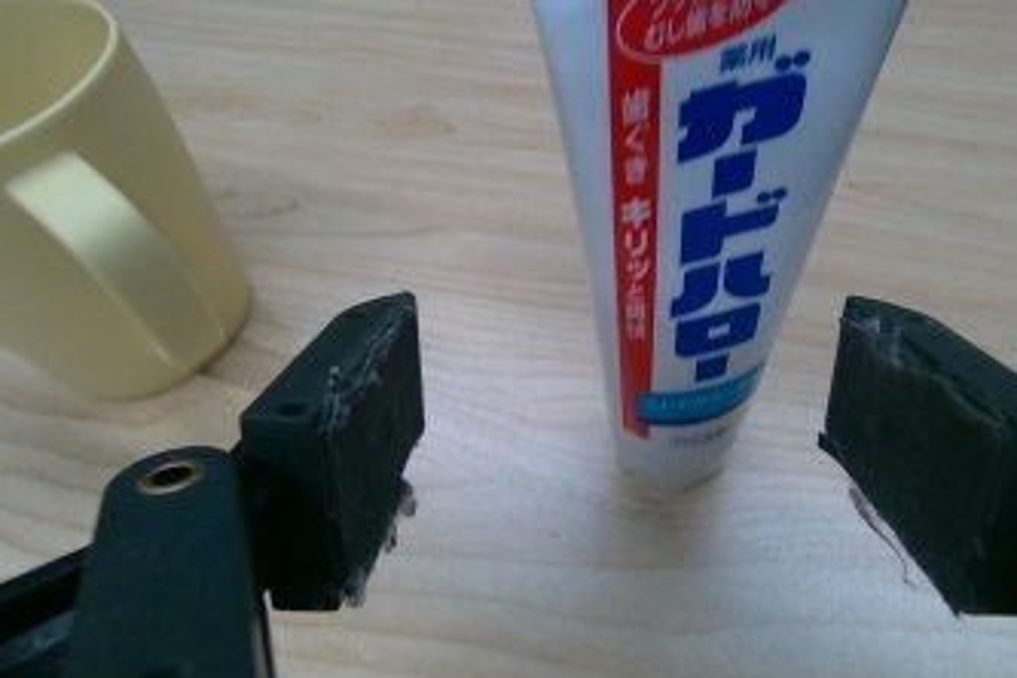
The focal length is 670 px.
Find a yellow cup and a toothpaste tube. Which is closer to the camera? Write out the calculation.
Yellow cup: pixel (87, 264), depth ≈ 14.7 cm
Toothpaste tube: pixel (716, 50), depth ≈ 9.4 cm
Comparison: 9.4 < 14.7
Closer: toothpaste tube
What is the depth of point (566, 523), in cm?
18.8
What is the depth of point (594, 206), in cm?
11.6
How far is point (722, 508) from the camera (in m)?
0.188
